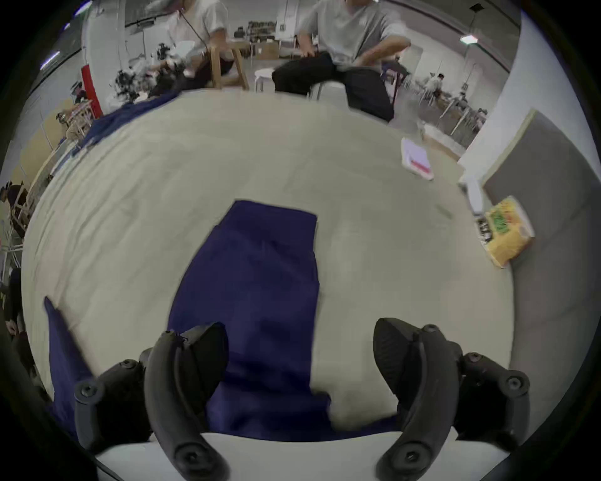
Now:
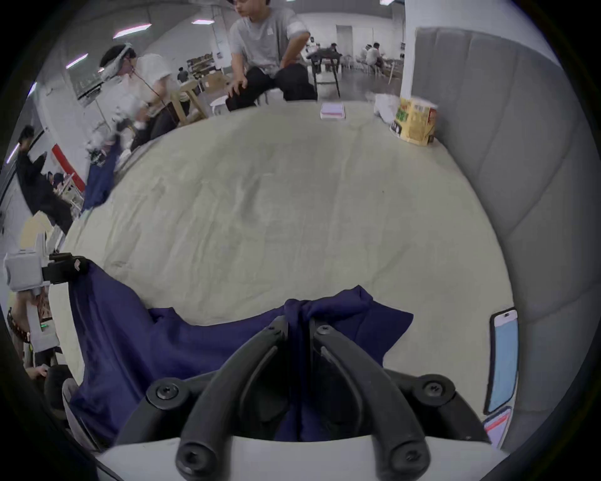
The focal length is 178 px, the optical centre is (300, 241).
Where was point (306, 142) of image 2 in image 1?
[391, 224]
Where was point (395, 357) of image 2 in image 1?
out of view
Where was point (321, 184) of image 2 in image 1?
hidden
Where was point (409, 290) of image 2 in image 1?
out of view
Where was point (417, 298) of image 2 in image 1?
out of view
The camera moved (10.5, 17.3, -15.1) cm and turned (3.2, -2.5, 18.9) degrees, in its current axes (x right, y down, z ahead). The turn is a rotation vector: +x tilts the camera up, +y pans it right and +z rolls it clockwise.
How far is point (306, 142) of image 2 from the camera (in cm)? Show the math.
Same point in image 1: (391, 224)
Lens distortion: too large to triangulate
Depth ≈ 36.5 cm
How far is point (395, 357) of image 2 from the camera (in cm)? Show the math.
Same point in image 1: out of view, so can't triangulate
Depth ≈ 14.7 cm
